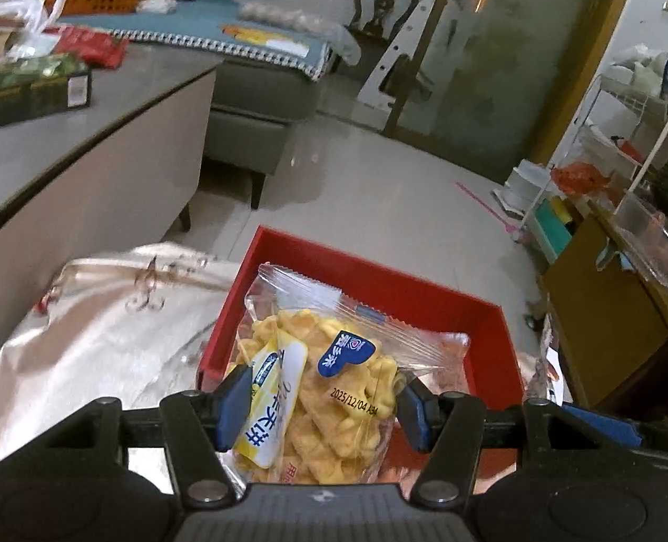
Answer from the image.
Query: The surface at (135, 106) is how far from the camera (centimetres)? Round it.
Result: Roughly 38 centimeters.
Query: Which of the two, the surface at (579, 38) or the surface at (155, 214), is further from the camera?
Result: The surface at (579, 38) is farther.
Query: Measure the straight-line distance from the surface at (515, 324) to the surface at (135, 106). Report lengths in centimetres. Round it.
Result: About 100 centimeters apart.
Query: How far into the scene is the surface at (419, 394), counting from the camera (centimetres)? Round it.
Result: Depth: 12 centimeters.
Query: Could you estimate how far the surface at (446, 30) is from the camera (centimetres)? Round it.
Result: That's 152 centimeters.
Query: For this image, determine the depth of the surface at (515, 324). Report lengths in centimetres. Round it.
Result: About 99 centimeters.
Query: So how far away from us is the surface at (365, 163) in this picture (centimetres)? Round it.
Result: Looks like 146 centimeters.
Query: Can you measure the surface at (579, 38) to the surface at (155, 214) (centimetres)? Round it.
Result: roughly 194 centimeters
